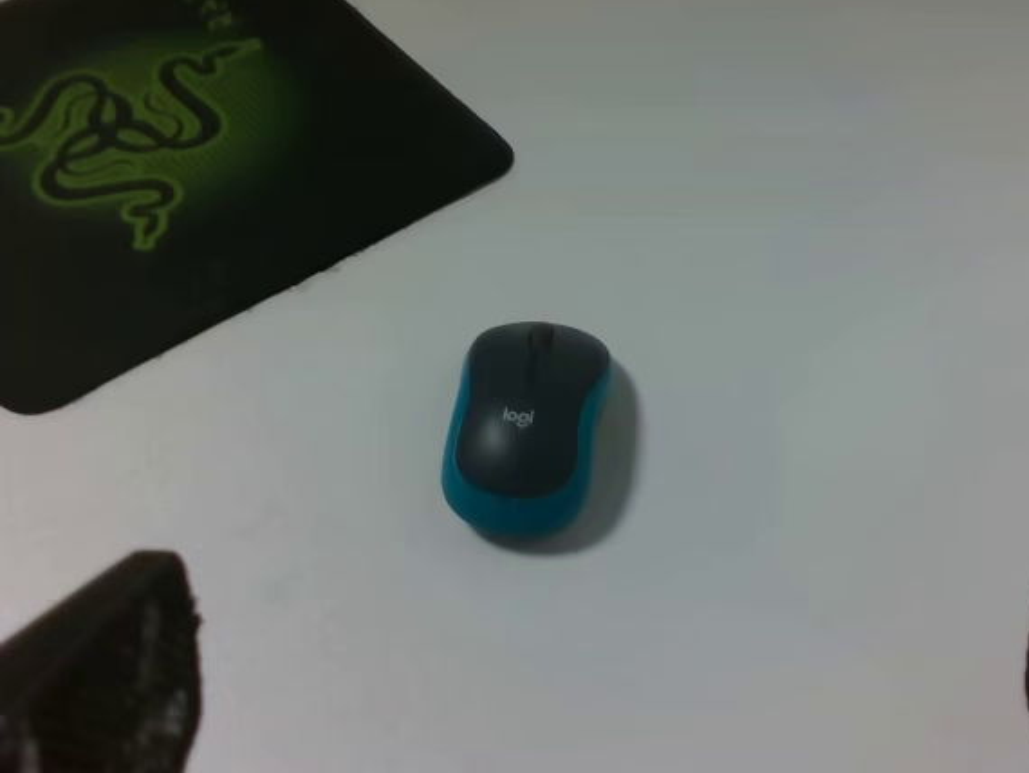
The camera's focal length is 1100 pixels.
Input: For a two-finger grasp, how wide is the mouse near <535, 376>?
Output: around 2.0 in
